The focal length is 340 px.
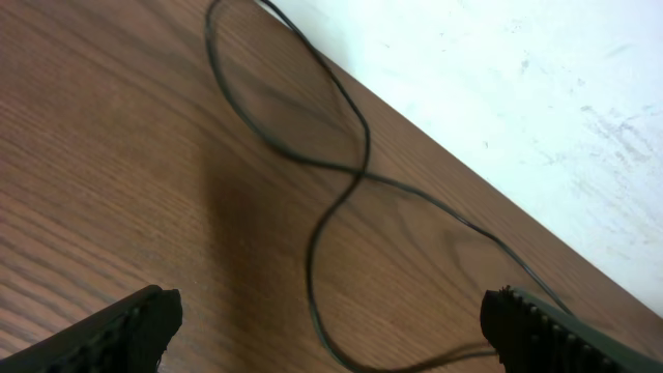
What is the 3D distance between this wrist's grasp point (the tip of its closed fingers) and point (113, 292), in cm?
20.8

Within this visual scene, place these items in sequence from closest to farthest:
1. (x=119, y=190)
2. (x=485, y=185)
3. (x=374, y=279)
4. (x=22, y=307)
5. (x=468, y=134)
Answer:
(x=22, y=307), (x=119, y=190), (x=374, y=279), (x=468, y=134), (x=485, y=185)

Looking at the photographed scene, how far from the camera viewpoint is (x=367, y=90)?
38.3cm

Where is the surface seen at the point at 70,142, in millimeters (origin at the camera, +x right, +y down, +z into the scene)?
(-195, -33, 247)

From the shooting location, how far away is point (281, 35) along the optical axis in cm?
35.6

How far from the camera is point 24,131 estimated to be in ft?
0.78

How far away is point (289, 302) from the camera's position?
27.9 cm

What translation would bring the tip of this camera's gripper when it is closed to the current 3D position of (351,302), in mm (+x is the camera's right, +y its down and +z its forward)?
(17, 70, 206)

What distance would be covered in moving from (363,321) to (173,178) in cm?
20.3

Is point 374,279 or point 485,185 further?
point 485,185

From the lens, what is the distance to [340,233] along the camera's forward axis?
12.44 inches

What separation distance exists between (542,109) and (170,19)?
356 mm

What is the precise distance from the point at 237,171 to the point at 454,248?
242 mm

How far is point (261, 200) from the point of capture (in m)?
0.29

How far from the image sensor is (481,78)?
31.5 centimetres

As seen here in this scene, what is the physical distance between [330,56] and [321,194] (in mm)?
160

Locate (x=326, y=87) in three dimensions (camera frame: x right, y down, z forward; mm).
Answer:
(-8, -106, 361)

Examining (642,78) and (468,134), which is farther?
(468,134)

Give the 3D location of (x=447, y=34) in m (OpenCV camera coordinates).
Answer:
(0.099, -0.134, 0.295)

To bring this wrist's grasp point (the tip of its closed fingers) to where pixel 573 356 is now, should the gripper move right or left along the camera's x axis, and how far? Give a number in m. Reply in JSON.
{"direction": "right", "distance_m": 0.050}

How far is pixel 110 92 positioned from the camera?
26.8 centimetres

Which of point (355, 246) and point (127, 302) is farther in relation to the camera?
point (355, 246)

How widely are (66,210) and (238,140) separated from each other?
5.35 inches

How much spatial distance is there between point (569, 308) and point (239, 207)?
0.42 meters

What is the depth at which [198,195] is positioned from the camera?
0.897 feet

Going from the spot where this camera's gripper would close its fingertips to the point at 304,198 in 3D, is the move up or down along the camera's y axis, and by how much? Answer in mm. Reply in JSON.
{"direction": "up", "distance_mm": 23}

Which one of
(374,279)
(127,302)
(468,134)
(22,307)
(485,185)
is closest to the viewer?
(127,302)
